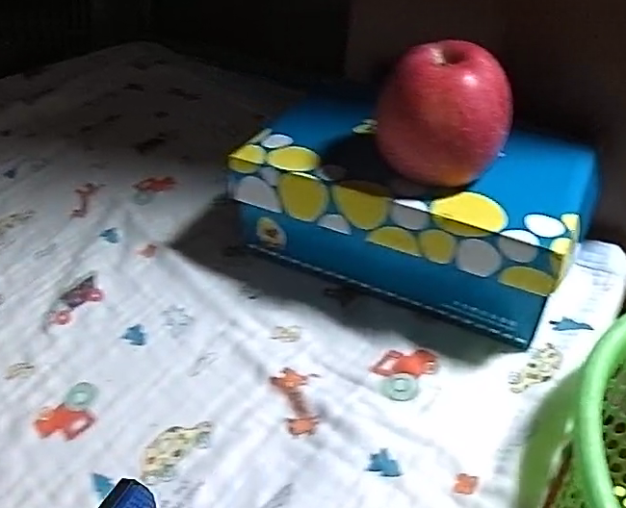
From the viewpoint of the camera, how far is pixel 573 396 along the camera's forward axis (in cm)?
31.8

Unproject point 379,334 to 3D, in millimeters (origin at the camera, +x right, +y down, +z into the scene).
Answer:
(43, 51, 376)

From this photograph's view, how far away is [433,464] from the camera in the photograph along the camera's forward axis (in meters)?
0.295

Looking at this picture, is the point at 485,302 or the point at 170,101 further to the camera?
the point at 170,101

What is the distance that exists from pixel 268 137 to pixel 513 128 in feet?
0.598

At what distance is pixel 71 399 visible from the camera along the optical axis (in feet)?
1.096

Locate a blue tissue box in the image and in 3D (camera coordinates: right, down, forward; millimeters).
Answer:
(420, 221), at (62, -19, 341)

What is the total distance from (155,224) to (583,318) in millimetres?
334

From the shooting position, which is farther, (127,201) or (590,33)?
(127,201)

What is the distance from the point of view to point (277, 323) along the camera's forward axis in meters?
0.386

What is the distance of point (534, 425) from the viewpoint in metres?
0.308

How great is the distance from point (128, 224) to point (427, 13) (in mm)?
294

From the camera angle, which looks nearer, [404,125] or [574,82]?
[404,125]

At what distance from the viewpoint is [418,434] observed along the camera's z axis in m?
0.311

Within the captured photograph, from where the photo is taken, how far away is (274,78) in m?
0.716

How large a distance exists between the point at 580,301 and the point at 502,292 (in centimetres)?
9.2

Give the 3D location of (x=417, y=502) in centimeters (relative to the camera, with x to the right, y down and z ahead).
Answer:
(5.1, 12.6, 27.9)

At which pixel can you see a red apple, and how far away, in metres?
(444, 110), 0.317 metres

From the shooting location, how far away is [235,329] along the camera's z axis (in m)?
0.382
